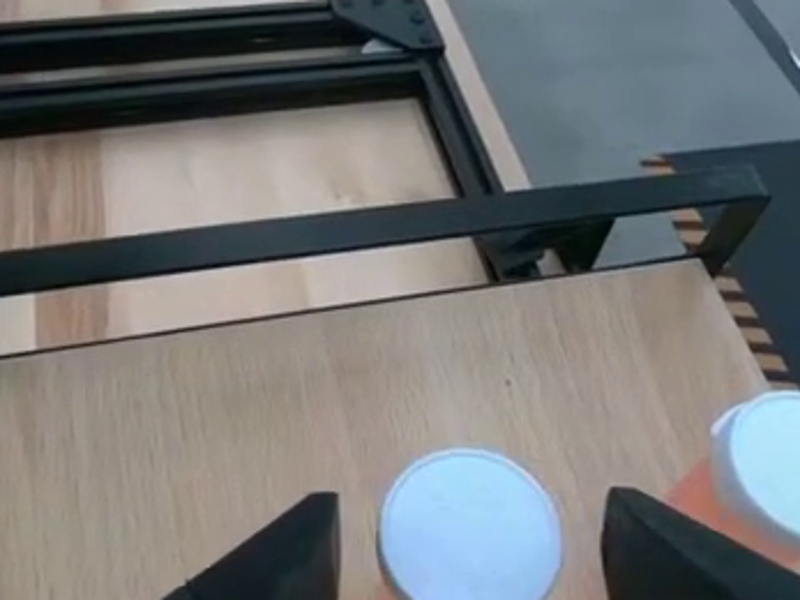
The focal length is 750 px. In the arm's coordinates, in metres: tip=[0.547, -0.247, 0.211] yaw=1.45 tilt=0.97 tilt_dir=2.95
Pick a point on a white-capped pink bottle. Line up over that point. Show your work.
White-capped pink bottle: at (464, 566)
Spot straight below the gripper: (474, 521)
Error right in the image ~ -0.003 m
Error up in the image ~ -0.008 m
Image right, in the arm's axes = (cos(yaw), sin(yaw)) = (cos(1.45), sin(1.45)) = (0.121, 0.993)
Image up, in the arm's axes = (-sin(yaw), cos(yaw)) = (-0.993, 0.121)
Move = error right * image right + error up * image up = -0.003 * (0.121, 0.993) + (-0.008) * (-0.993, 0.121) = (0.008, -0.004) m
Target = tip + move = (0.547, -0.247) + (0.008, -0.004) = (0.555, -0.251) m
Distance to move = sqrt(0.008**2 + (-0.004)**2) = 0.009 m
Already lined up (within 0.02 m)? 0.009 < 0.02, so yes
